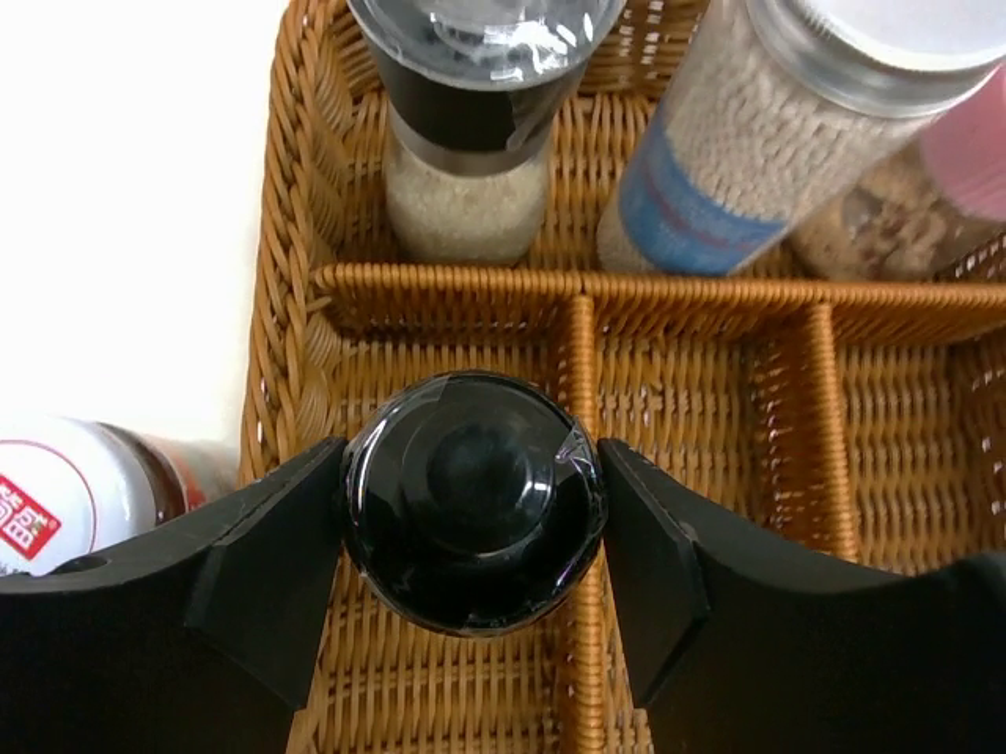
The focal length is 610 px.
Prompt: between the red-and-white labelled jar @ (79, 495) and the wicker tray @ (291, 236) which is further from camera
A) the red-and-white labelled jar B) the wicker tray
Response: B

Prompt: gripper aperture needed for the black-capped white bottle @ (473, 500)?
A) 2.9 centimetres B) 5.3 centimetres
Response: B

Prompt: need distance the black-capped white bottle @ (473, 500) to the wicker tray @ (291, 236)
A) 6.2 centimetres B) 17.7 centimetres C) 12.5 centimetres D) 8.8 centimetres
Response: C

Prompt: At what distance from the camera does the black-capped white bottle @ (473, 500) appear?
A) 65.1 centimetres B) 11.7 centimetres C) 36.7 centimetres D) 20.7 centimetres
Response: B

